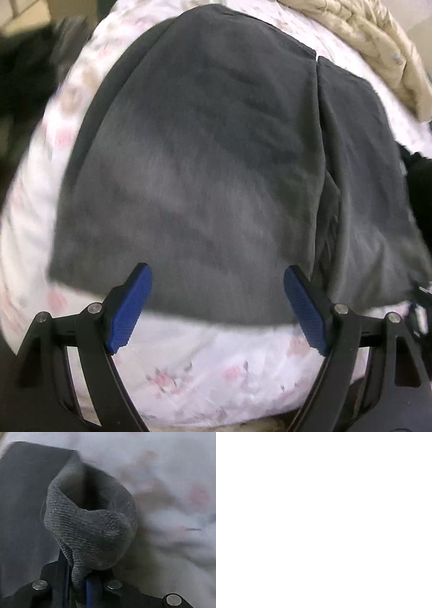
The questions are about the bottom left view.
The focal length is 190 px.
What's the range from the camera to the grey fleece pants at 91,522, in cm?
Roughly 9.4 cm.

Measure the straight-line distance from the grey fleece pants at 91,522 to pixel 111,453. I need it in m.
Roughly 0.129 m.

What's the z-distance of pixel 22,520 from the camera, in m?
Roughly 0.280 m.

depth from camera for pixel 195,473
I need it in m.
Roughly 0.137 m.

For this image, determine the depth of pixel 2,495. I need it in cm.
Roughly 34.6 cm.

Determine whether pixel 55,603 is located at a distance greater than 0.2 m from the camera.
No.

